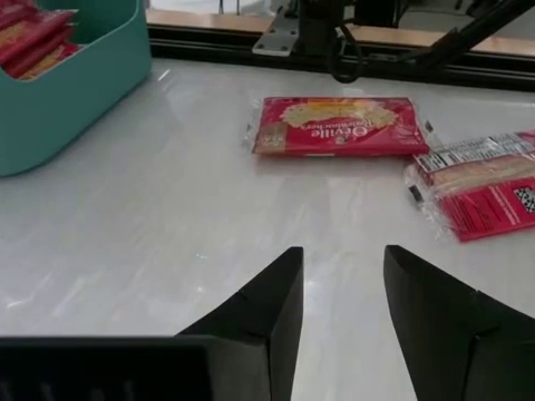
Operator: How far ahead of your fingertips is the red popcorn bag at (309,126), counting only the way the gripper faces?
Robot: 257 millimeters
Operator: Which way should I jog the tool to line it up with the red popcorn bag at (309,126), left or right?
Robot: left
